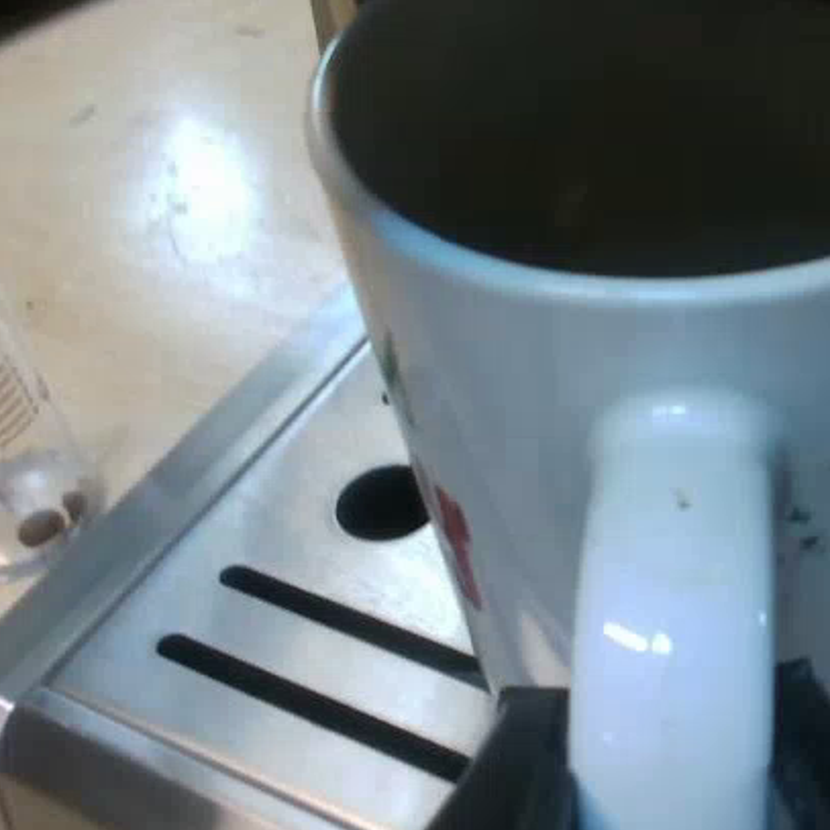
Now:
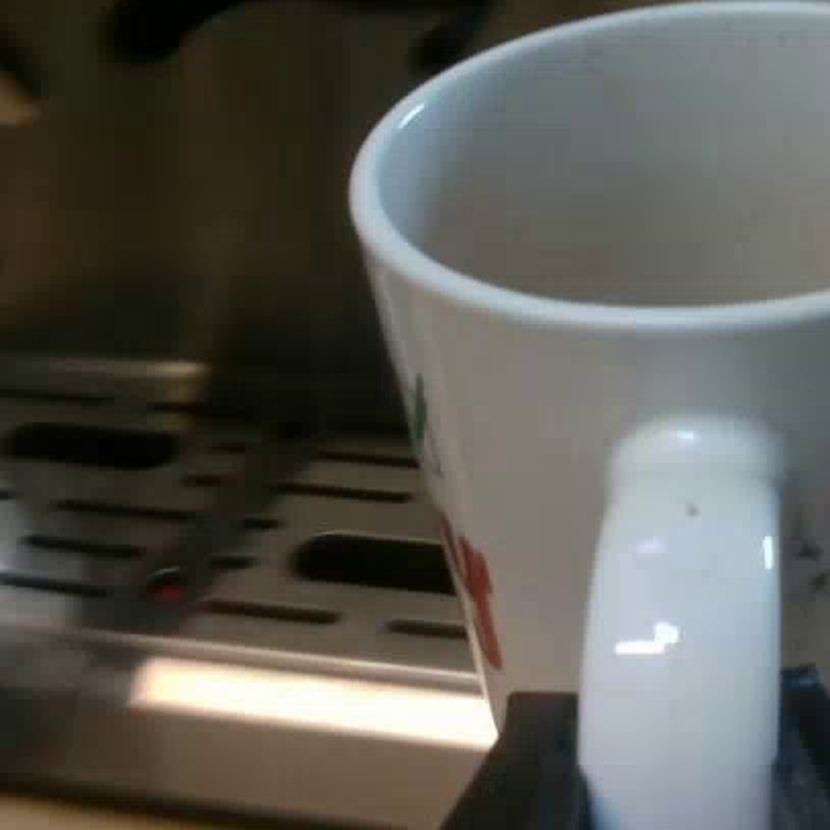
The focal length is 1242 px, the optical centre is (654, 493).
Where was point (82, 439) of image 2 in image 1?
hidden
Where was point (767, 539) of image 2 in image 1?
moved
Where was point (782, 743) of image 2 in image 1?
on the gripper
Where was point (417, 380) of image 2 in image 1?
moved
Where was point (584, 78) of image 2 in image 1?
out of view
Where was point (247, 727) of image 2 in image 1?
out of view
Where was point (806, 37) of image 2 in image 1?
out of view
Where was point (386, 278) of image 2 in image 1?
moved
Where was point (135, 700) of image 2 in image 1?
out of view
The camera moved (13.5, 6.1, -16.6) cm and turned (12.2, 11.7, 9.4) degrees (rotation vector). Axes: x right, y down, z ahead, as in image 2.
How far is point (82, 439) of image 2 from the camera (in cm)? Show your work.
Same point in image 1: hidden, so can't triangulate
Depth ≈ 37.2 cm
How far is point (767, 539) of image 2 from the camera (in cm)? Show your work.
Same point in image 1: it moved, so can't triangulate
Depth ≈ 10.9 cm
